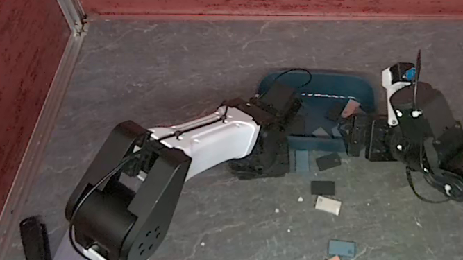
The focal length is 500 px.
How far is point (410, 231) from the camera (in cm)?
90.0
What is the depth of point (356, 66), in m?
1.142
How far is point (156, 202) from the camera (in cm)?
50.5
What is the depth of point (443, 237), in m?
0.899
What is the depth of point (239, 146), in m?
0.660
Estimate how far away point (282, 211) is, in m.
0.923
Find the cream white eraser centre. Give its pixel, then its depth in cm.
(326, 203), 92.7 cm
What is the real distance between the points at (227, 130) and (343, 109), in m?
0.445
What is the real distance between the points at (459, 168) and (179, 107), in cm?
66.6
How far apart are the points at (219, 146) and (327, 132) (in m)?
0.425
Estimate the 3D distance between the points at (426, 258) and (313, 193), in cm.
22.7
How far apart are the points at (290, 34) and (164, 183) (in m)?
0.734
